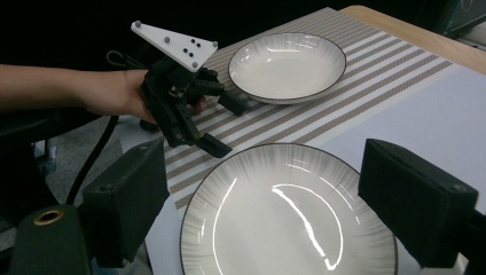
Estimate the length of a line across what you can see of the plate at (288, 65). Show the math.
True span ≈ 17.6 cm
Edge pixels: (228, 68), (344, 68)
Span in pixels = 344 - 228 = 116 px
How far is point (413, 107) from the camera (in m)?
0.33
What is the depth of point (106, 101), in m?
0.30
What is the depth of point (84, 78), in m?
0.30
